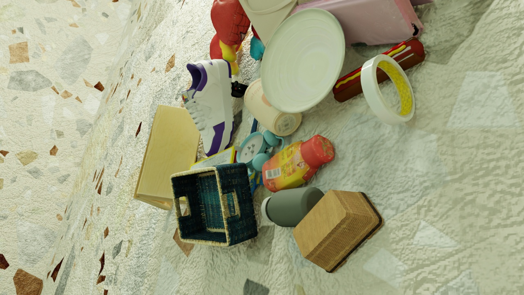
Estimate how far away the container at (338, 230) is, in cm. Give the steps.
Opposite edges: (304, 257), (368, 196)
True size ~ 12.0 cm
Size in pixels = sqrt((368 - 304)**2 + (257 - 196)**2) = 88 px
Focal length ~ 380 px
Distance from the camera = focal length * true size / size in pixels = 380 * 12.0 / 88 = 51.8 cm
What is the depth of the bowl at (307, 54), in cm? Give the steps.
Opposite edges: (303, 9), (303, 111)
True size ~ 17.4 cm
Size in pixels = 111 - 9 = 102 px
Distance from the camera = focal length * true size / size in pixels = 380 * 17.4 / 102 = 64.8 cm
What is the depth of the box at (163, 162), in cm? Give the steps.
Opposite edges: (183, 107), (156, 206)
True size ~ 27.3 cm
Size in pixels = sqrt((183 - 156)**2 + (206 - 107)**2) = 103 px
Distance from the camera = focal length * true size / size in pixels = 380 * 27.3 / 103 = 100.7 cm
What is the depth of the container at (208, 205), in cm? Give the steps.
Opposite edges: (208, 167), (222, 246)
True size ~ 15.8 cm
Size in pixels = sqrt((222 - 208)**2 + (246 - 167)**2) = 80 px
Distance from the camera = focal length * true size / size in pixels = 380 * 15.8 / 80 = 75.0 cm
